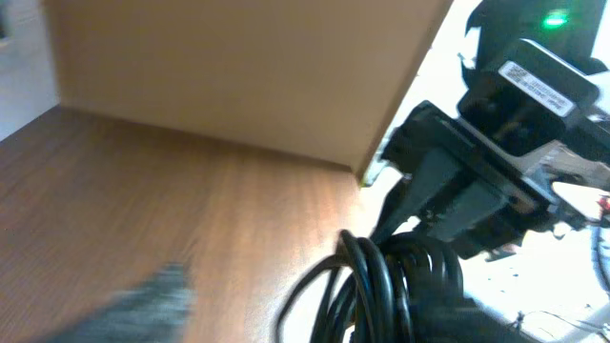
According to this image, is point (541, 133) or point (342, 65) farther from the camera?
point (342, 65)

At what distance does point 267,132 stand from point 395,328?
2.599 ft

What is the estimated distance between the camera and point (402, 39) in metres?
0.740

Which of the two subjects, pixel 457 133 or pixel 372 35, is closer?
pixel 457 133

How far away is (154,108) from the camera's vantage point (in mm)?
800

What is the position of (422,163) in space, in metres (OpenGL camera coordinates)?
(0.067, 0.005, -0.178)

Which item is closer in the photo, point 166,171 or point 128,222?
point 128,222

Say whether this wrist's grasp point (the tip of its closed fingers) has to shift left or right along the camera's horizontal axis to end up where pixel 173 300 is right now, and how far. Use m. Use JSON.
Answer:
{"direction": "left", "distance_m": 0.036}

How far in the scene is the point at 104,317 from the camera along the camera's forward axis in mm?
61

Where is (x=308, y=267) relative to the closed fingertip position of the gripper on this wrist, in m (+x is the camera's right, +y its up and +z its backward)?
(0.006, -0.143, -0.481)

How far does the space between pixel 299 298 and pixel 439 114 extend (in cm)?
41.9

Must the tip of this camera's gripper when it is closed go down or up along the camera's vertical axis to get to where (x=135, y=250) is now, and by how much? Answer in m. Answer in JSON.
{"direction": "down", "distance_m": 0.094}

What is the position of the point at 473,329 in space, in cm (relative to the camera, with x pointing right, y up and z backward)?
(3.7, -3.4, -6.7)

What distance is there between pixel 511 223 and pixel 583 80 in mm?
95

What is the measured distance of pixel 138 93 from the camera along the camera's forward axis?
2.552ft

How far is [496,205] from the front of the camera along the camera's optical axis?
16.7cm

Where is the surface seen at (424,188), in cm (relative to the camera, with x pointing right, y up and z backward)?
(6.6, -0.9, -17.2)

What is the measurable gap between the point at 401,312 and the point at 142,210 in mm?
587

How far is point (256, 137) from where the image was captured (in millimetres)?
864

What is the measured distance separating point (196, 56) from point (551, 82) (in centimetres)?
74.7

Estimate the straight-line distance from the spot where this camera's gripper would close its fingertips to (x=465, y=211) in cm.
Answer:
11.4

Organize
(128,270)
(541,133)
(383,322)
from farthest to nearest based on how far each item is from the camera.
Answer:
(128,270)
(541,133)
(383,322)

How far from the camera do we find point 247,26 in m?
0.704

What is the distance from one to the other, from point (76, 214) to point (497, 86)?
24.65 inches

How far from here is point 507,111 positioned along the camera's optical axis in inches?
5.65

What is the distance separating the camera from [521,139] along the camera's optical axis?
150mm

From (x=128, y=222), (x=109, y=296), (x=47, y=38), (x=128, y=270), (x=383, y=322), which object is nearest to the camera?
(x=383, y=322)
